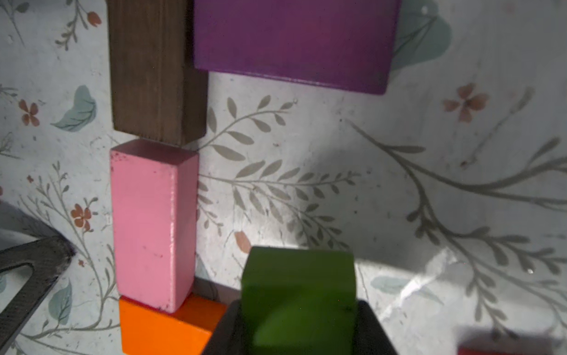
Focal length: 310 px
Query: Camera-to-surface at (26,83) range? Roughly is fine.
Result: 14cm.
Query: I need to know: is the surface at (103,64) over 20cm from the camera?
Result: No.
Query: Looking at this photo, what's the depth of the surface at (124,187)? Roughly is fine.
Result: 12cm.
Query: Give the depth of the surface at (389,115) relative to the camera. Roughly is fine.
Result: 9cm.
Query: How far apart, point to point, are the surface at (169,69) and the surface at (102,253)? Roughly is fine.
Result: 10cm.
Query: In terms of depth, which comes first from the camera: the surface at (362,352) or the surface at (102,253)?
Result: The surface at (362,352).
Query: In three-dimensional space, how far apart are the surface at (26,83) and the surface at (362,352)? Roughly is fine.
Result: 16cm.
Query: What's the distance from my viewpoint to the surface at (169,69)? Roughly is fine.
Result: 10cm.
